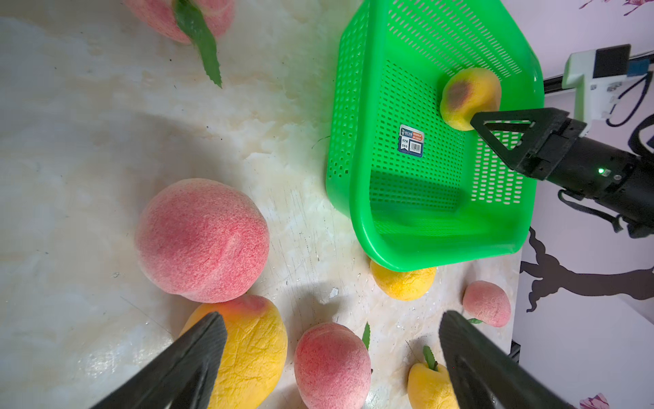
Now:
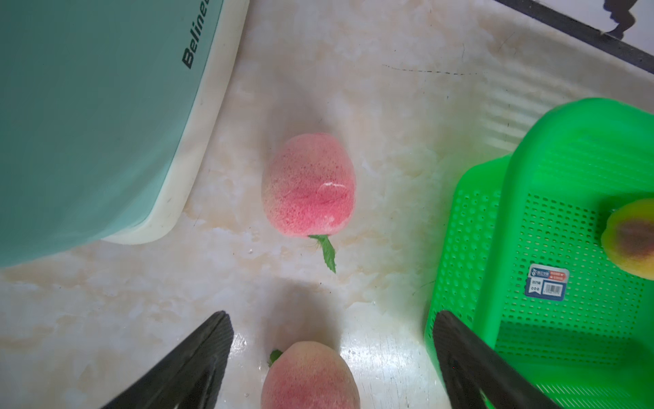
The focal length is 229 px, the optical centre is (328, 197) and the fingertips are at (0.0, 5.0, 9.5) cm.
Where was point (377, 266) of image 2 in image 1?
[273, 113]
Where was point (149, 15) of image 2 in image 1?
out of view
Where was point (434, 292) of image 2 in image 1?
[329, 147]
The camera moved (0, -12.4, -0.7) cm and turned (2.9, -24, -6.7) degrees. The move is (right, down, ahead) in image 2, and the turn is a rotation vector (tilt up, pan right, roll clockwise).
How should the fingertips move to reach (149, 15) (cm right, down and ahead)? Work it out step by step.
Match in image 1: out of view, so can't triangulate
Estimated depth: about 9.7 cm
Right of the camera: about -7.7 cm
Down from the camera: about -7.3 cm
From the fingertips = (right, down, depth) - fingertips = (-7.7, -7.3, 9.7) - (0.0, 5.0, 9.5) = (-7.7, -12.3, 0.2) cm
Between the fingers? no
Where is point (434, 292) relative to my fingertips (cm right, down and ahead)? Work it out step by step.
Match in image 1: (329, 147)
Lens distortion: small
Without the rotation = (329, 147) rotated by (-2.9, 24, 6.7) degrees = (436, 161)
Disparity in y = 161 - 292 = -131 px
Pixels from centre = 161 - 197 = -36 px
Depth = (focal length * move down - pixels from centre * move ahead) / disparity = (229 * (-12.4) - (-36) * (-0.7)) / (-131) = (-2839.6 - 25.2) / (-131) = -2864.8 / (-131) = 21.9 cm
Right of the camera: about 10.1 cm
Down from the camera: about 8.5 cm
From the fingertips = (right, down, depth) - fingertips = (10.1, 8.5, 21.9) - (0.0, 5.0, 9.5) = (10.1, 3.5, 12.4) cm
Between the fingers? no
